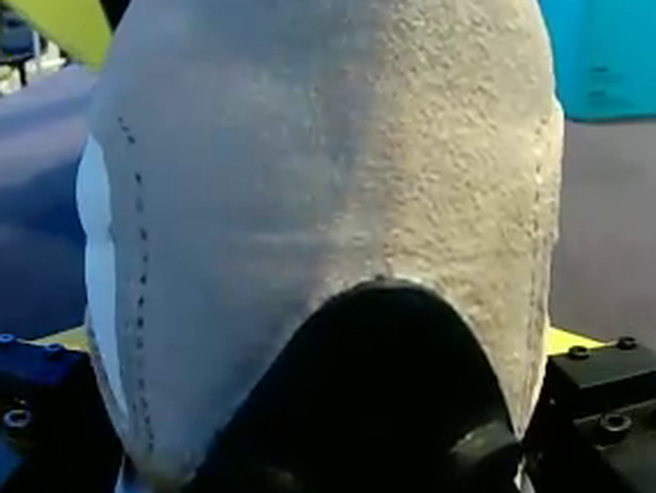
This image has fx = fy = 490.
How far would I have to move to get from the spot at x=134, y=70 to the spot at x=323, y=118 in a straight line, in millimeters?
roughly 28mm

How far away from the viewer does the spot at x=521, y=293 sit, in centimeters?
roughly 6.5cm

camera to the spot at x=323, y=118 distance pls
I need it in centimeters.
roughly 5.4cm

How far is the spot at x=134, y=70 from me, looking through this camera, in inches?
roughly 2.3in

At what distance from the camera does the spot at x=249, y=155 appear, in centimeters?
roughly 5.5cm

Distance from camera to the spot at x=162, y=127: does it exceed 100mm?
no

